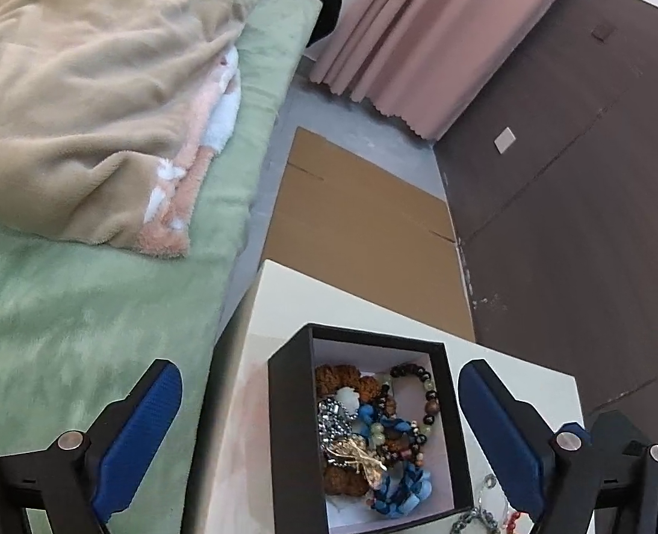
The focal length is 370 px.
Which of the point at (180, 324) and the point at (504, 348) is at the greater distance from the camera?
the point at (504, 348)
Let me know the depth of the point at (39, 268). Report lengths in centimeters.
18.2 centimetres
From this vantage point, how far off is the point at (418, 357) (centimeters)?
24.4 centimetres
